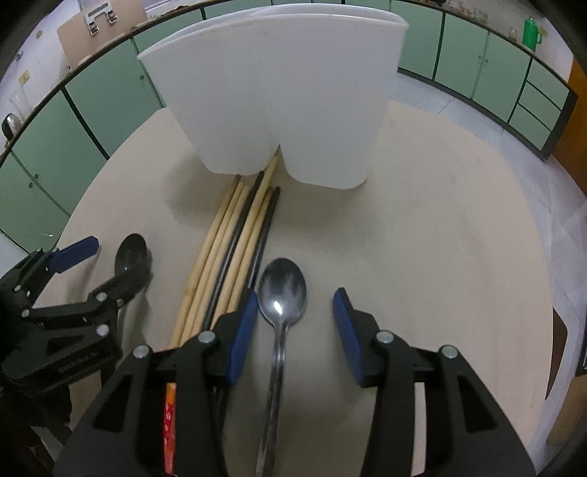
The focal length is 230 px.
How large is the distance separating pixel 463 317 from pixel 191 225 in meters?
0.189

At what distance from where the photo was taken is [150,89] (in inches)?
33.68

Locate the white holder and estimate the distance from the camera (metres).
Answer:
(279, 95), 0.106 metres

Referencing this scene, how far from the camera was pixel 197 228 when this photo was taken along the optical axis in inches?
5.79

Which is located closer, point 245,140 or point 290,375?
point 290,375

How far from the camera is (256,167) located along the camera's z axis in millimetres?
166

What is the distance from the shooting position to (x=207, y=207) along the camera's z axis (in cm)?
15.5

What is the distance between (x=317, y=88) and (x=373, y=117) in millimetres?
35

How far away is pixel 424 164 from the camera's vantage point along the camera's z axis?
15.7cm

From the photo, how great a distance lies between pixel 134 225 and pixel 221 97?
128mm

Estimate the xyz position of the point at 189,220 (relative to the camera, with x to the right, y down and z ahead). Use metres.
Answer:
(-0.077, -0.015, 0.151)

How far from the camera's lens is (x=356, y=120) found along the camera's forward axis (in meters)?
0.106

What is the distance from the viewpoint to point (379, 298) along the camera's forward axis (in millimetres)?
113

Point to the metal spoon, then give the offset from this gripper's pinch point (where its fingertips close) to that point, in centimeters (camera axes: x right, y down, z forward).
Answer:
[280, 293], offset (-0.8, -1.0, -1.9)

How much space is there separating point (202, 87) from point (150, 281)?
130 millimetres

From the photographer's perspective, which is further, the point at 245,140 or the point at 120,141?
the point at 120,141

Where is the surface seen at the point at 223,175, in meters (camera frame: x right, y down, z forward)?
(-0.057, -0.052, 0.169)

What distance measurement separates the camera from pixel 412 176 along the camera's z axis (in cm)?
15.1

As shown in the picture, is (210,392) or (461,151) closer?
(210,392)
